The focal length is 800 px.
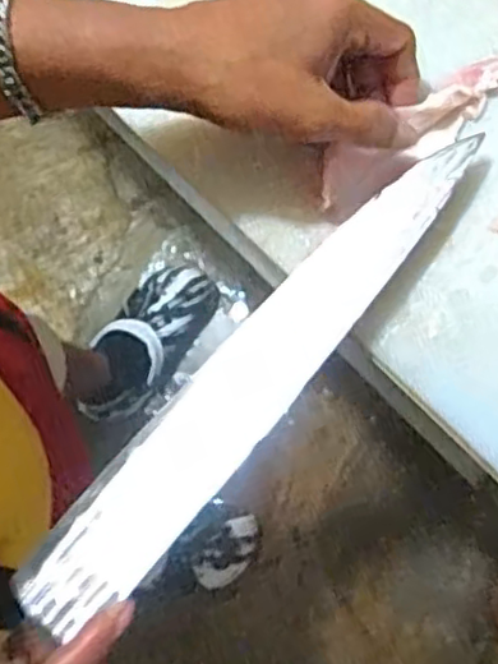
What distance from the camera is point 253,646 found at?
3.850ft

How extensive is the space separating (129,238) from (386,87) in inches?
34.90

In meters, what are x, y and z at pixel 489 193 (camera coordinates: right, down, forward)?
(0.122, -0.070, 0.393)

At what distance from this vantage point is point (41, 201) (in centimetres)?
124.4

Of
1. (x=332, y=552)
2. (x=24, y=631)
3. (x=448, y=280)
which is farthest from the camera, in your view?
(x=332, y=552)

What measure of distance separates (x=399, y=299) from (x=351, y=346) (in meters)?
0.528

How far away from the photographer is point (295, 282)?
370 millimetres

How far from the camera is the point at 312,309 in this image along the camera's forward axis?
369 mm

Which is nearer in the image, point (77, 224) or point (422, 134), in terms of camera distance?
point (422, 134)

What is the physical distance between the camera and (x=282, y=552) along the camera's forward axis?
114.3 centimetres

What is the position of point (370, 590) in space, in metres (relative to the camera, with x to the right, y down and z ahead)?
(0.170, 0.350, 1.139)

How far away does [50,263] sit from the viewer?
1.256 meters

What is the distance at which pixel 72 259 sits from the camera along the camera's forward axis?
4.096ft

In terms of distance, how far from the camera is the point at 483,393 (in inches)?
15.03

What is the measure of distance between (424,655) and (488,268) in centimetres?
84.2

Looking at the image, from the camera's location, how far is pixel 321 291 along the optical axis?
369mm

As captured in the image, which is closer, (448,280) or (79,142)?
(448,280)

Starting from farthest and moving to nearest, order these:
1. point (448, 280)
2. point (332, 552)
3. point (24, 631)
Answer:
point (332, 552) → point (448, 280) → point (24, 631)

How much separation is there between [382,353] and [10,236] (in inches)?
38.98

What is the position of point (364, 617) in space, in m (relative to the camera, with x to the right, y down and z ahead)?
(0.159, 0.381, 1.129)

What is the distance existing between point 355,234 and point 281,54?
0.093 meters

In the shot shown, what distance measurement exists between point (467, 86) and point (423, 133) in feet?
0.122

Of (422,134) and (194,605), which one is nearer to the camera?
(422,134)
